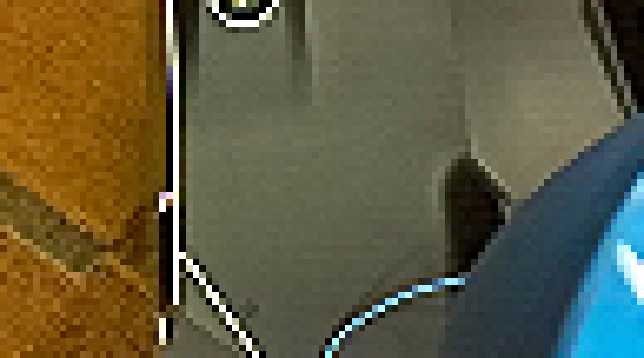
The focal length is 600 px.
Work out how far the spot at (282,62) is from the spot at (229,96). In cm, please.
Estimated: 4.8 cm.
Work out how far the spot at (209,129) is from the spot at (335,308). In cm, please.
Estimated: 15.2 cm.
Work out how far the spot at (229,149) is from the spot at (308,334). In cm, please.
Estimated: 13.9 cm.
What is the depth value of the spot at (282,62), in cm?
Its depth is about 44.5 cm.
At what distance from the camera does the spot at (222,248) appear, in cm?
40.2 cm.
